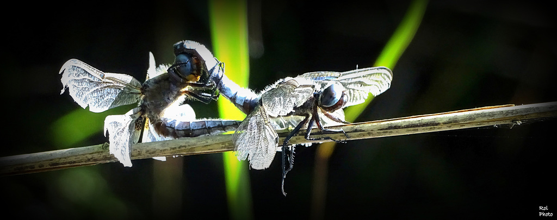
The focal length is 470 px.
Tell me the distance between the mating dragonfly pair at pixel column 207, row 87 and the dragonfly at pixel column 152, row 97. Measure in mm.
15 millimetres
What's the range from the camera to the dragonfly at pixel column 152, row 97?
a: 85 millimetres
b: 59 millimetres
c: 121 millimetres
d: 41 millimetres
c: 121 millimetres
Please estimate how far the surface at column 223, row 42 lies from the surface at column 54, row 52.
a: 49 millimetres
b: 86 millimetres
a: 49 millimetres
How far does the mating dragonfly pair lie from the point of view of this shot?
a: 81 millimetres
b: 119 millimetres
b: 119 millimetres
From this vantage point, how far off is the surface at column 54, row 52?
a: 226 millimetres
b: 135 millimetres
c: 80 millimetres
d: 380 millimetres
b: 135 millimetres
How far back from the lens is the surface at column 245, row 36?
a: 251 millimetres
b: 72 millimetres
c: 135 millimetres
c: 135 millimetres
Find the distance between the surface at column 223, row 42 and the camera.
a: 72 millimetres
b: 137 millimetres
b: 137 millimetres
What depth does the camera see the surface at column 357, row 186 at?
a: 136 millimetres
b: 534 millimetres
c: 269 millimetres
d: 1059 millimetres
a: 136 millimetres
